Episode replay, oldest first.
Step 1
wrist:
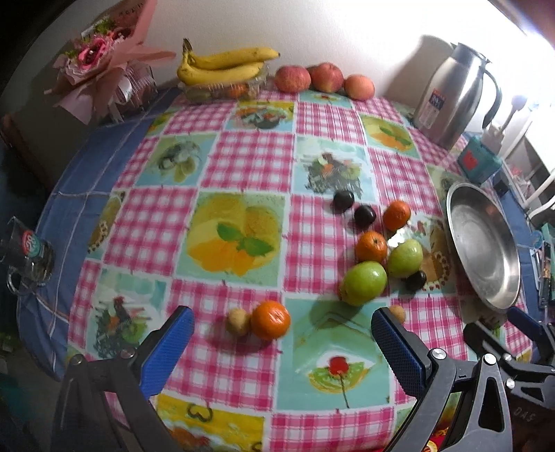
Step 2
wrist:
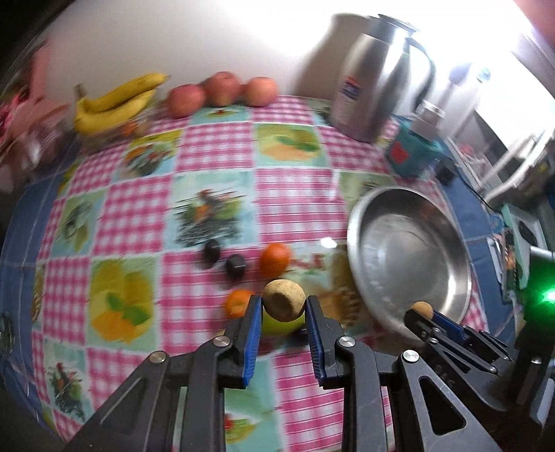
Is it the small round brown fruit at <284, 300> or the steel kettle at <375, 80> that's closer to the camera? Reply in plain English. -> Should be the small round brown fruit.
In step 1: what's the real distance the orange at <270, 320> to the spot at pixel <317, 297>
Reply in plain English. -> Straight line: 6.4 centimetres.
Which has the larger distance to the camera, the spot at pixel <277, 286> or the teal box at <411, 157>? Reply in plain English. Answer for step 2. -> The teal box at <411, 157> is deeper.
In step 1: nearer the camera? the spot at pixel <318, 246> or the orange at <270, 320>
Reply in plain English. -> the orange at <270, 320>
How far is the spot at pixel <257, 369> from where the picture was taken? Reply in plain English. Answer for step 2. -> 19.3 centimetres, roughly.
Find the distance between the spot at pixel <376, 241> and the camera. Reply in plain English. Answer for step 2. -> Roughly 27.3 centimetres.
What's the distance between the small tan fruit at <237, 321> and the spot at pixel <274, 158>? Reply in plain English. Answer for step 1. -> Roughly 22.7 centimetres.
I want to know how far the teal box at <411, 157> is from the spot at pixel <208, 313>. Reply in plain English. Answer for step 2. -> Approximately 38.8 centimetres.
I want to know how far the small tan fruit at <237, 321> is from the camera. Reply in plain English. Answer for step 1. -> The small tan fruit at <237, 321> sits about 17.0 centimetres away.
